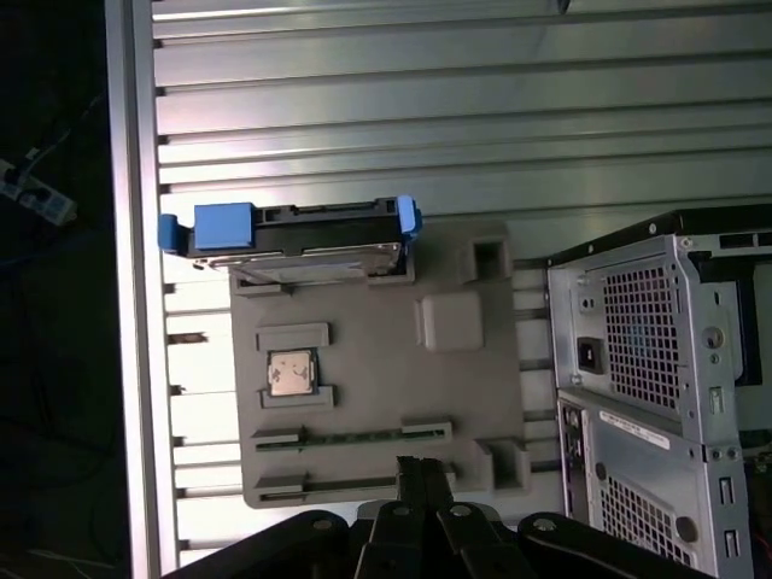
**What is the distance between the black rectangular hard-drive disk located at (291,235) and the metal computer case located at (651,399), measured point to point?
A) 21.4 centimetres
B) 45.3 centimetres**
A)

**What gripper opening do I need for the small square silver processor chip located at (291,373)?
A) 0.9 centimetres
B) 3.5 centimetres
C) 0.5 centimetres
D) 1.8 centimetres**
B)

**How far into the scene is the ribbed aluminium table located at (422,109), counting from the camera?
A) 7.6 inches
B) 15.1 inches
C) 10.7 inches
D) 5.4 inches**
B)

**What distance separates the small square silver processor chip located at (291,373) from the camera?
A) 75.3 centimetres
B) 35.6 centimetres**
B)

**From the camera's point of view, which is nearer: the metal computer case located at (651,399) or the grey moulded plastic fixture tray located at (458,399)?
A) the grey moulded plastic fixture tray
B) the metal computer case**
B)

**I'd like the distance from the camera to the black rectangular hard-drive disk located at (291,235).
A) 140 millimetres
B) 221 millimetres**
B)

